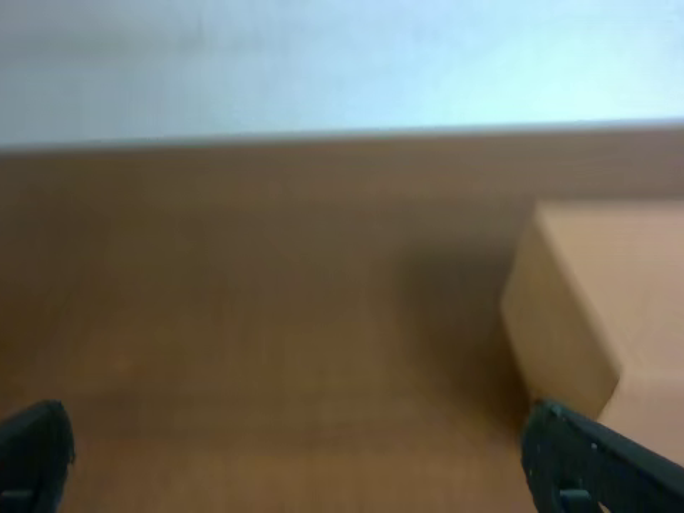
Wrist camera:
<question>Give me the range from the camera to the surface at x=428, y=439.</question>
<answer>30.1 cm</answer>
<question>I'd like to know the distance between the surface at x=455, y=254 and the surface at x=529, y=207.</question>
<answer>11.2 cm</answer>
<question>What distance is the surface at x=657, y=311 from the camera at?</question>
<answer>25.0 cm</answer>
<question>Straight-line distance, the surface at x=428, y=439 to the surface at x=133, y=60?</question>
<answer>52.3 cm</answer>
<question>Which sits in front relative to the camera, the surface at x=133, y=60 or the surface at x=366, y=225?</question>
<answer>the surface at x=366, y=225</answer>
